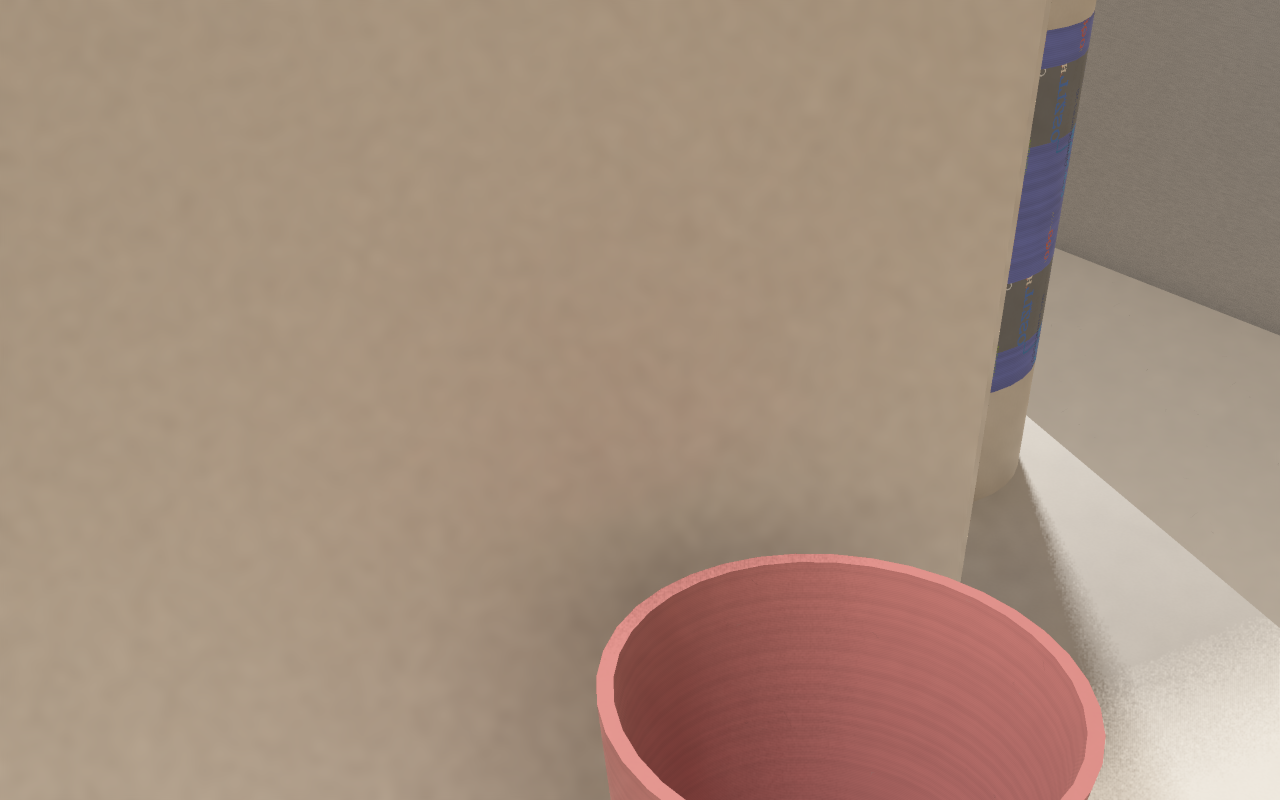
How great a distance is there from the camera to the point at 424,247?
27.8 centimetres

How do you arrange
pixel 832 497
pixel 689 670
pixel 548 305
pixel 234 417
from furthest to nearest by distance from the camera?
pixel 832 497 → pixel 689 670 → pixel 548 305 → pixel 234 417

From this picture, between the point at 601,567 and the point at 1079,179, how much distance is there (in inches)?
116.32

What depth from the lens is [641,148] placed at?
293 mm

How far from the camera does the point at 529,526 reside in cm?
31.7

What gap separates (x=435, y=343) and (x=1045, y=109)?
0.25 m

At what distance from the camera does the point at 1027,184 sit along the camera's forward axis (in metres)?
0.48

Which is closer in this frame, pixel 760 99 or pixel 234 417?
pixel 234 417

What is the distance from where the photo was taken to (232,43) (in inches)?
9.67

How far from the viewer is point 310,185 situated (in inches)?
10.32

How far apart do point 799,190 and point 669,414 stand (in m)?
0.05

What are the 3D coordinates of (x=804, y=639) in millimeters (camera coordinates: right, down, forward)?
(33, 48, 328)

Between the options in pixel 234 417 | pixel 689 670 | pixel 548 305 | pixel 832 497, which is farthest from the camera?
pixel 832 497

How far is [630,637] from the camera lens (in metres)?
0.30

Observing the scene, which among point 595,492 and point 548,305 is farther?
point 595,492

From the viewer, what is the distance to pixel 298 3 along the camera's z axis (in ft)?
0.81

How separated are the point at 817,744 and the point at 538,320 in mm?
109

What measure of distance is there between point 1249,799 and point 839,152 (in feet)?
0.68

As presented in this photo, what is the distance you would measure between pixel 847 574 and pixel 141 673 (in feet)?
0.44

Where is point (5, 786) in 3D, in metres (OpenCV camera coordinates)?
(-0.109, 0.067, 0.280)

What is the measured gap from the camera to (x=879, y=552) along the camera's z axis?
0.38m

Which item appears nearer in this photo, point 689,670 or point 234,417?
point 234,417

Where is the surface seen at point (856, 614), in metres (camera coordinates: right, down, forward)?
(0.043, 0.043, 0.326)
